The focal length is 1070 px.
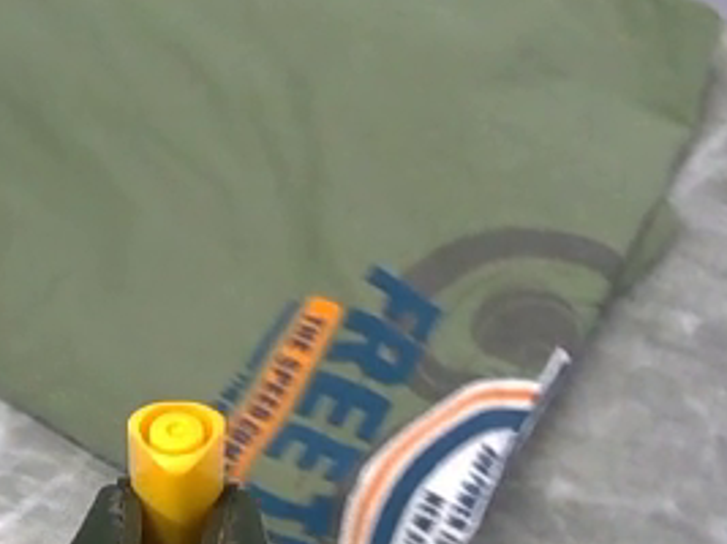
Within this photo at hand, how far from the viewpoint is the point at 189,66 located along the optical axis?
39.5 centimetres

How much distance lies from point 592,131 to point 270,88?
115 millimetres

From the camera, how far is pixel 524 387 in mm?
338

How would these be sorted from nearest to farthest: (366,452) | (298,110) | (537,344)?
(366,452), (537,344), (298,110)

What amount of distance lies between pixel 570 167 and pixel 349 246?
0.08m

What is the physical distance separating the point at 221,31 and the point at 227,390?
14.6 cm

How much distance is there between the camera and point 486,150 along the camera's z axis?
385 mm

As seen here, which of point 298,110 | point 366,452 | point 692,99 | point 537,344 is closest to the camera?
point 366,452

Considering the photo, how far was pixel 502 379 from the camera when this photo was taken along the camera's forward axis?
13.26 inches

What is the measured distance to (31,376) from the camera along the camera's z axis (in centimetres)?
33.3

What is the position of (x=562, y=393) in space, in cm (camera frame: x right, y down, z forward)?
(6.6, 4.1, 37.1)

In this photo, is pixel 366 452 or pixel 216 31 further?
pixel 216 31

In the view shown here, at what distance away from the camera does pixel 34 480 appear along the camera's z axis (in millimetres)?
332

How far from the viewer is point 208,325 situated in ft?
1.12

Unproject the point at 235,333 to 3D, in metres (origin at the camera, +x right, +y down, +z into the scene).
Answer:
(-0.041, 0.020, 0.342)

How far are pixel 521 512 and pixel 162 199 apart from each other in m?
0.16

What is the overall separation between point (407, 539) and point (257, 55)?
188 millimetres

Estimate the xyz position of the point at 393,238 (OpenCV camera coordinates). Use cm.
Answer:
(0.9, -1.1, 36.4)

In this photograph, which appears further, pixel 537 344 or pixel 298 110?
pixel 298 110

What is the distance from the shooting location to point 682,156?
1.383ft

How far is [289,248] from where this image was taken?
36.0cm

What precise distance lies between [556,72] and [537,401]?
0.428 ft

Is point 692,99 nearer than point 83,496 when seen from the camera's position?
No
